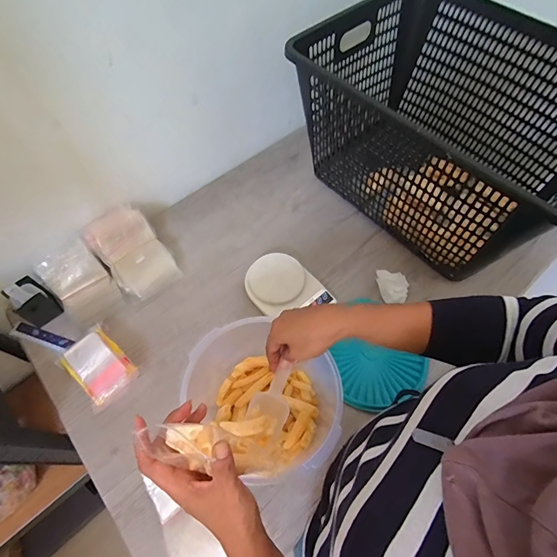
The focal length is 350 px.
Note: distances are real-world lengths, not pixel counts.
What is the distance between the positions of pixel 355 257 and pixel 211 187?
39.2 centimetres

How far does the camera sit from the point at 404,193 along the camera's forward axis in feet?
2.08

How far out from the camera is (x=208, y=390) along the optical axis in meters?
0.61

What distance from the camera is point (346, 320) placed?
0.39 m

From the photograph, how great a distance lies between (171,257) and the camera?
744mm

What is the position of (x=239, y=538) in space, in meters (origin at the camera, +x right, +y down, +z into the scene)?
(-0.035, 0.233, 0.313)

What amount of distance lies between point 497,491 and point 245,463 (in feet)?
0.71

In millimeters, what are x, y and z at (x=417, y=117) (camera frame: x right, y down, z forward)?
(367, -425, 922)

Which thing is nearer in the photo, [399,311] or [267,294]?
[399,311]

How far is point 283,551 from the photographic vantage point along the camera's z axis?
53.7 centimetres

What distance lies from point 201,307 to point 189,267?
0.314ft

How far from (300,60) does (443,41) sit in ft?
1.33

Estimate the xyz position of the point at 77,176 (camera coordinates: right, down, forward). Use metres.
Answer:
(-0.377, -0.192, 0.655)

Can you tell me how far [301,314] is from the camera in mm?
431

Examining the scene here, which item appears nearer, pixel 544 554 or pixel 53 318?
pixel 544 554

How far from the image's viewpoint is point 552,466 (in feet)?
0.65

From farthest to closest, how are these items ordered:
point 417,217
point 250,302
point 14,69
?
point 250,302, point 417,217, point 14,69

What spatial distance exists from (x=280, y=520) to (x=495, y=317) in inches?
17.22

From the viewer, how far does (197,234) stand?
31.27 inches

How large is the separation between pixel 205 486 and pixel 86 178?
0.60 meters

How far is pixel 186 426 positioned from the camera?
32.6 cm

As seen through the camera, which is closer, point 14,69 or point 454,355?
point 454,355

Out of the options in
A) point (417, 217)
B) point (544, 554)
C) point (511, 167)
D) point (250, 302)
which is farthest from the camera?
point (511, 167)
